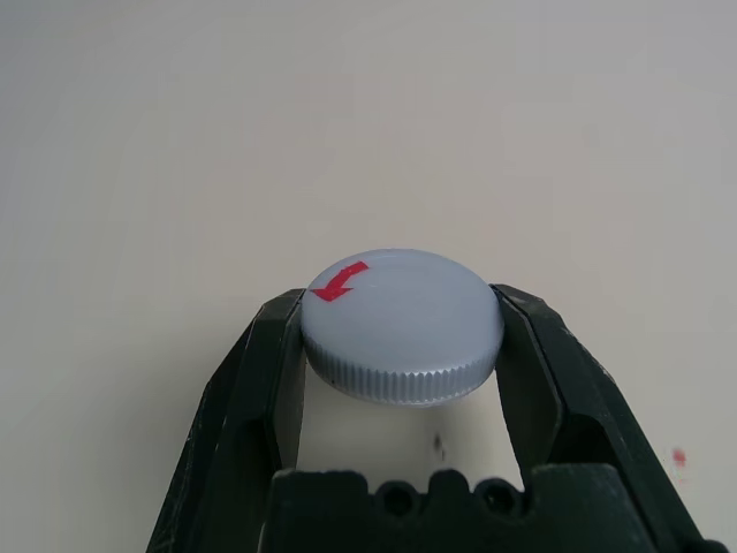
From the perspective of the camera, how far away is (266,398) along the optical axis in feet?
0.26

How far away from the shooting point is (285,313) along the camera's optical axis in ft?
0.34

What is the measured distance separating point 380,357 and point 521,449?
0.116 ft

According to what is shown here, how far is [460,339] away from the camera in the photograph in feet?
0.33

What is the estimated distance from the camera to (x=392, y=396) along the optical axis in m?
0.09

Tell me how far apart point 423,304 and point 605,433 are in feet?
0.15

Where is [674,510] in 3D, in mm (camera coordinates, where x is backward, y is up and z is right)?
(-61, -32, 43)

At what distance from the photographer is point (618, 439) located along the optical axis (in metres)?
0.07

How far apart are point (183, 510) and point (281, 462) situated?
21mm

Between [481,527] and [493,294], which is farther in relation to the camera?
[493,294]

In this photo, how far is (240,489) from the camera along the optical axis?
7.2 centimetres

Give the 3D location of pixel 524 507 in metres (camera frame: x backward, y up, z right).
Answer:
(-0.059, -0.031, 0.022)

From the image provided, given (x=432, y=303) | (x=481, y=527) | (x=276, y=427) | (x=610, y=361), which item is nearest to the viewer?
(x=481, y=527)

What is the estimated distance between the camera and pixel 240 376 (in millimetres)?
84

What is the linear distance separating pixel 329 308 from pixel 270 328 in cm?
1.7

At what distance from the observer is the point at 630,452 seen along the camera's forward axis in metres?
0.07

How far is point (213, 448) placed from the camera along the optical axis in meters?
0.07

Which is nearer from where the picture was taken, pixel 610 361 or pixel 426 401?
pixel 426 401

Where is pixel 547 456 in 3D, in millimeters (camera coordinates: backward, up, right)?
(-81, -33, 34)

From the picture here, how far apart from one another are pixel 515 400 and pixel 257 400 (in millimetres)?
56

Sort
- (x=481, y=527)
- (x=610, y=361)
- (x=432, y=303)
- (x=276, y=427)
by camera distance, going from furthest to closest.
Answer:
1. (x=610, y=361)
2. (x=432, y=303)
3. (x=276, y=427)
4. (x=481, y=527)
